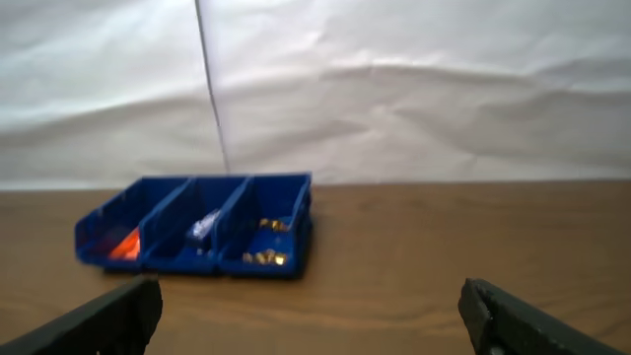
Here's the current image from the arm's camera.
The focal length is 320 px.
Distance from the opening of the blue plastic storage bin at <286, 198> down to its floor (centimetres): 7.8
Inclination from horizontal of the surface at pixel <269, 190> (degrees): 85
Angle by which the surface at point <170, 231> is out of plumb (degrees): 5
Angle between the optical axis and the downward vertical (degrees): 66
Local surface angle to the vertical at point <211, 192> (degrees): 4
